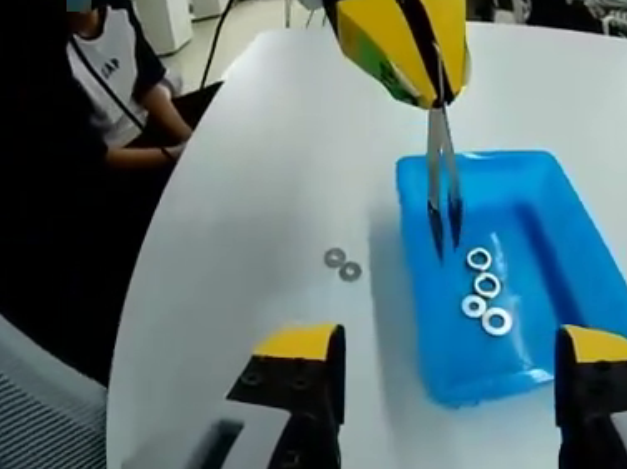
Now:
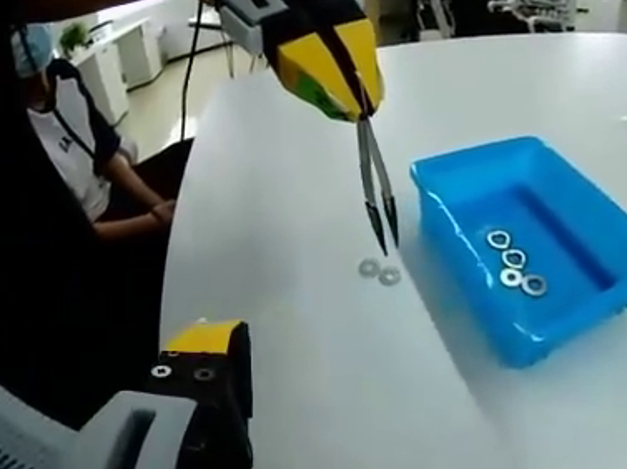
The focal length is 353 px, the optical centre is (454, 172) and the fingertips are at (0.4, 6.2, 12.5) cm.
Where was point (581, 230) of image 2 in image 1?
[571, 271]
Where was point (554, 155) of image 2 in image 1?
[565, 179]
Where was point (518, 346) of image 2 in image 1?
[450, 385]
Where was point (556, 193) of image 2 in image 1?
[558, 223]
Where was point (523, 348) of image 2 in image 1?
[455, 388]
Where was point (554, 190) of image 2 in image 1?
[557, 219]
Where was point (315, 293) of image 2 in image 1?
[275, 272]
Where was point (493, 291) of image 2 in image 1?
[446, 317]
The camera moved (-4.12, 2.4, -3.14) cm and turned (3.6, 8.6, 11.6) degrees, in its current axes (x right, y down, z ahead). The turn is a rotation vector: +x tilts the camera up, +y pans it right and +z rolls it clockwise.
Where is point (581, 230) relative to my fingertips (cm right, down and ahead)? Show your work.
In image 1: (571, 271)
Lens distortion: small
With the camera's turn undone = (571, 271) rotated by (-3.6, -8.6, -11.6) degrees = (535, 271)
Shift in x = 535 - 581 = -46 px
Pixels from centre = 535 - 454 = 81 px
Depth = (focal length * move right - pixels from centre * move ahead) / shift = (353 * (-4.12) - 81 * (-3.14)) / (-46) = (-1454.36 - (-254.34)) / (-46) = -1200.02 / (-46) = 26.1 cm
Right of the camera ~ 9.9 cm
Down from the camera ~ 4.6 cm
Offset = (right, down, depth) - fingertips = (9.9, 4.6, 26.1) - (0.4, 6.2, 12.5) = (9.5, -1.6, 13.6) cm
If I closed now, would that point be between the fingertips? no
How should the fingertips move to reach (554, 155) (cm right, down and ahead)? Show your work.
In image 1: (565, 179)
Lens distortion: small
With the camera's turn undone = (565, 179) rotated by (-3.6, -8.6, -11.6) degrees = (511, 184)
Shift in x = 511 - 554 = -43 px
Pixels from centre = 511 - 454 = 57 px
Depth = (focal length * move right - pixels from centre * move ahead) / shift = (353 * (-4.12) - 57 * (-3.14)) / (-43) = (-1454.36 - (-178.98)) / (-43) = -1275.38 / (-43) = 29.7 cm
Right of the camera ~ 8.8 cm
Down from the camera ~ -1.4 cm
Offset = (right, down, depth) - fingertips = (8.8, -1.4, 29.7) - (0.4, 6.2, 12.5) = (8.4, -7.6, 17.2) cm
If I closed now, would that point be between the fingertips? no
